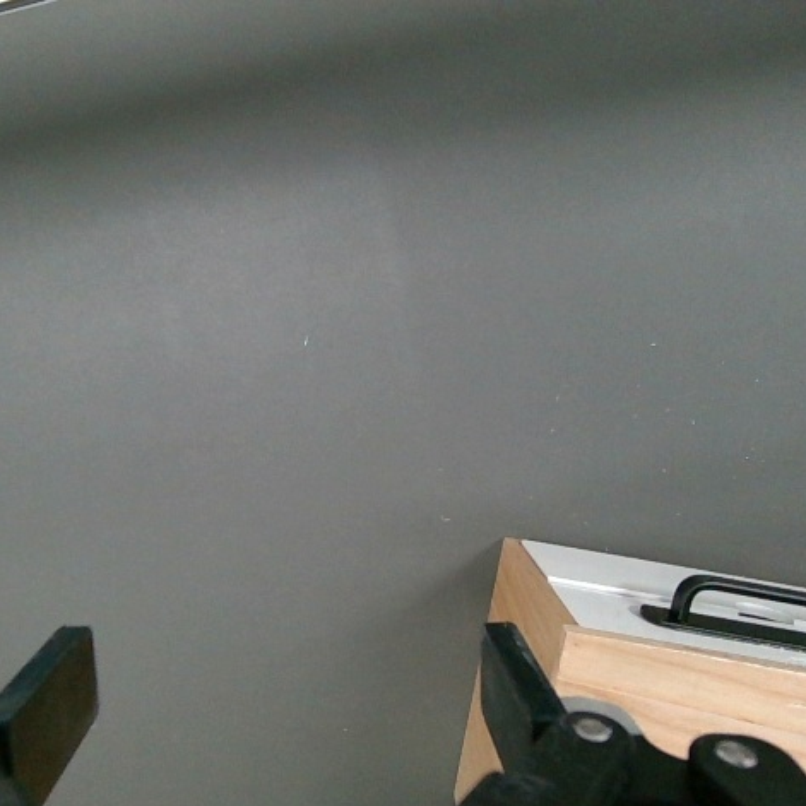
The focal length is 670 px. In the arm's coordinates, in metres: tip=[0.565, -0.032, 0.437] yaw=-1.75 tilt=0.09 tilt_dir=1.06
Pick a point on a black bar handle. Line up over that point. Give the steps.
Black bar handle: at (693, 586)
Spot straight below the gripper: (363, 456)
Error right in the picture ≈ 0.224 m
Error up in the picture ≈ -0.071 m
Picture right, in the arm's axes = (cos(yaw), sin(yaw)) = (cos(-1.75), sin(-1.75)) = (-0.178, -0.984)
Picture up, in the arm's axes = (-sin(yaw), cos(yaw)) = (0.984, -0.178)
Move = error right × picture right + error up × picture up = 0.224 × (-0.178, -0.984) + (-0.071) × (0.984, -0.178) = (-0.110, -0.208) m
New position = tip + move = (0.565, -0.032) + (-0.110, -0.208) = (0.455, -0.240) m
Length of the move = √((-0.110)² + (-0.208)²) = 0.235 m
Lined up already (within 0.02 m)? 0.235 ≥ 0.02, so no
